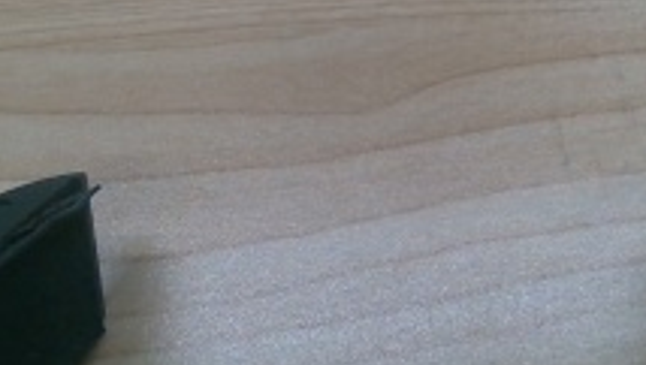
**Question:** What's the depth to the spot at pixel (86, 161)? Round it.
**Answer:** 12 cm.

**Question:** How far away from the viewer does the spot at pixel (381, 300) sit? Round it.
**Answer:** 10 cm.

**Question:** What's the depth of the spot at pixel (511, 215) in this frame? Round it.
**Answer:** 11 cm.

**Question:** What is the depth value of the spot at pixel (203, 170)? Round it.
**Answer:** 11 cm.

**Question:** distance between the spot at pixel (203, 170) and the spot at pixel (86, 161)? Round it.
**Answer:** 2 cm.

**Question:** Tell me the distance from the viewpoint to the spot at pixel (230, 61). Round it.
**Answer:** 12 cm.

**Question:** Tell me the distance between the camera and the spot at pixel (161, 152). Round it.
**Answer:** 12 cm.

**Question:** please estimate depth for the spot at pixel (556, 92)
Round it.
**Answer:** 12 cm.

